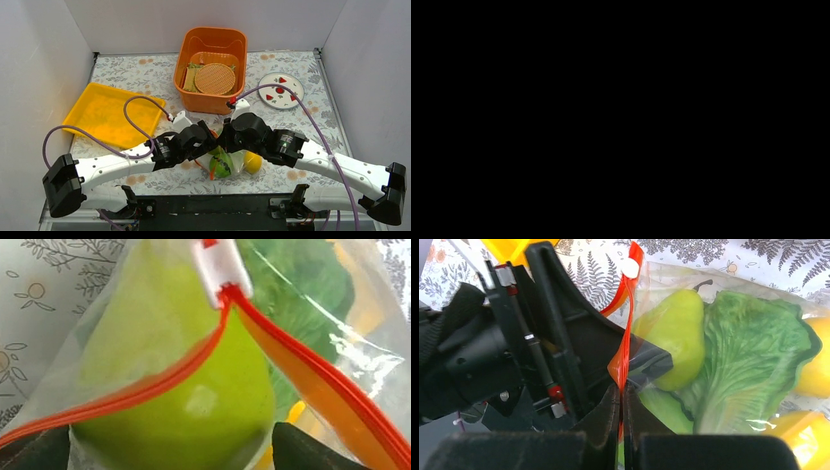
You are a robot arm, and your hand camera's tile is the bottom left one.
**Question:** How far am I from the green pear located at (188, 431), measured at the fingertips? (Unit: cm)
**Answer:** Close to 1.1 cm.

